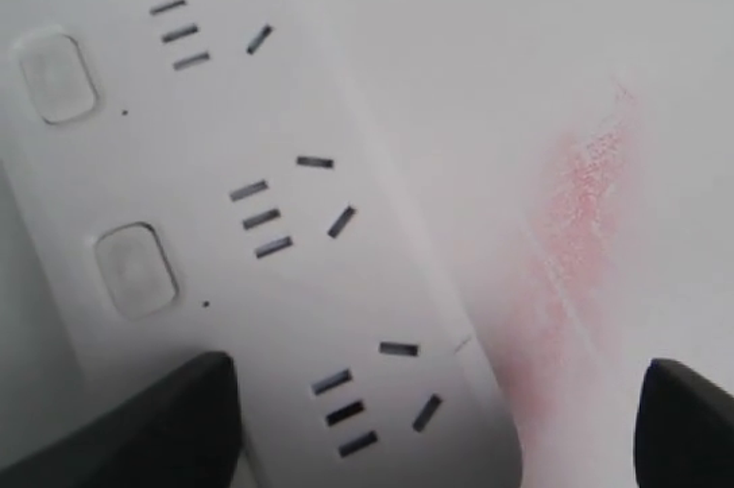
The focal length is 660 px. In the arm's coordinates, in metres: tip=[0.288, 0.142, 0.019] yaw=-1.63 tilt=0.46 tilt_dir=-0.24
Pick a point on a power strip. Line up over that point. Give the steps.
Power strip: pixel (211, 202)
Where the gripper would land: (435, 437)
Gap right in the image: about -0.044 m
Gap up in the image: about 0.044 m
Image right, in the arm's axes = (cos(yaw), sin(yaw)) = (cos(-1.63), sin(-1.63)) = (-0.059, -0.998)
Image up, in the arm's axes = (-sin(yaw), cos(yaw)) = (0.998, -0.059)
Move = gap right * image right + gap up * image up = -0.044 * (-0.059, -0.998) + 0.044 * (0.998, -0.059) = (0.047, 0.041) m
Goal = tip + move = (0.288, 0.142) + (0.047, 0.041) = (0.335, 0.183) m
Distance to move = sqrt(0.047^2 + 0.041^2) = 0.062 m
Lined up before the move (within 0.02 m)? 0.062 >= 0.02, so no
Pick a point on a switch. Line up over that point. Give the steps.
Switch: pixel (130, 256)
Where the gripper would land: (435, 437)
Gap right in the image: about -0.058 m
Gap up in the image: about 0.034 m
Image right, in the arm's axes = (cos(yaw), sin(yaw)) = (cos(-1.63), sin(-1.63)) = (-0.059, -0.998)
Image up, in the arm's axes = (-sin(yaw), cos(yaw)) = (0.998, -0.059)
Move = gap right * image right + gap up * image up = -0.058 * (-0.059, -0.998) + 0.034 * (0.998, -0.059) = (0.037, 0.056) m
Goal = tip + move = (0.288, 0.142) + (0.037, 0.056) = (0.325, 0.198) m
Distance to move = sqrt(0.037^2 + 0.056^2) = 0.067 m
Lined up before the move (within 0.02 m)? 0.067 >= 0.02, so no
